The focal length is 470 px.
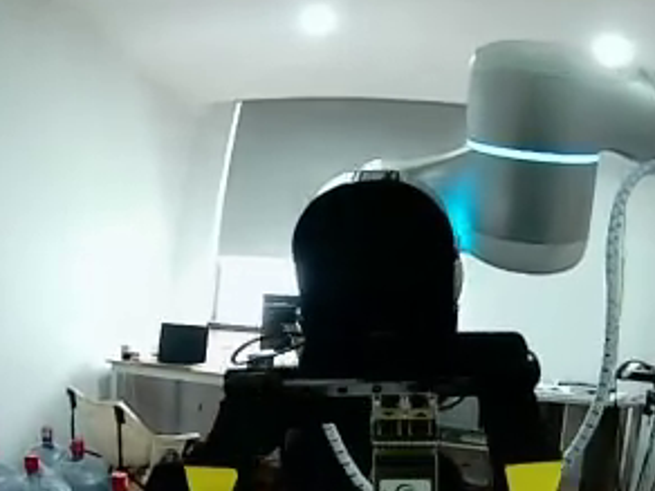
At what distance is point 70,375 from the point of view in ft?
7.216

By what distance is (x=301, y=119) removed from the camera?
3286 millimetres

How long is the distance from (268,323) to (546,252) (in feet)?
8.353

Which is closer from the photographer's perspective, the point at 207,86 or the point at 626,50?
the point at 626,50

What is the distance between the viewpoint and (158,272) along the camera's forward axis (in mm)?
3057

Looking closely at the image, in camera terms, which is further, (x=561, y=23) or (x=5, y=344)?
(x=561, y=23)

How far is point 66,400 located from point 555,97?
2554 millimetres

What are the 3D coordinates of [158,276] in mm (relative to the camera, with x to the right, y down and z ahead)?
(-1141, 160, 3053)

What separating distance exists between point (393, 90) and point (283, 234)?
1200 mm

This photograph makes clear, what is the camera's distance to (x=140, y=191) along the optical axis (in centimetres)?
285.7

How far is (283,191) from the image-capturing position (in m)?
3.206

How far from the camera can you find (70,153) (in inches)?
87.43

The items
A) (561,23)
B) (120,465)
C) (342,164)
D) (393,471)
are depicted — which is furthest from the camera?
(342,164)

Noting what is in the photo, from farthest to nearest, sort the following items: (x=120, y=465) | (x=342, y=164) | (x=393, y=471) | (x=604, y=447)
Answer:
(x=342, y=164)
(x=604, y=447)
(x=120, y=465)
(x=393, y=471)

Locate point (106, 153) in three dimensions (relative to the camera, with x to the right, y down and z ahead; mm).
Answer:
(-1272, -595, 2504)

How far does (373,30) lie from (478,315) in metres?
1.788

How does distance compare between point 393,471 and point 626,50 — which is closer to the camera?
point 393,471

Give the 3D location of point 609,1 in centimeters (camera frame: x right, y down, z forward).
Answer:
(116.8, -122.4, 168.3)

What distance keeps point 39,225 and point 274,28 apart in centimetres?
156.3

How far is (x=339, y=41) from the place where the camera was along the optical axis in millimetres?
2551

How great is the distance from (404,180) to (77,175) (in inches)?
99.81

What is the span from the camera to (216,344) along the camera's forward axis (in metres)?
3.085

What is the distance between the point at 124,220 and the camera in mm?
2713
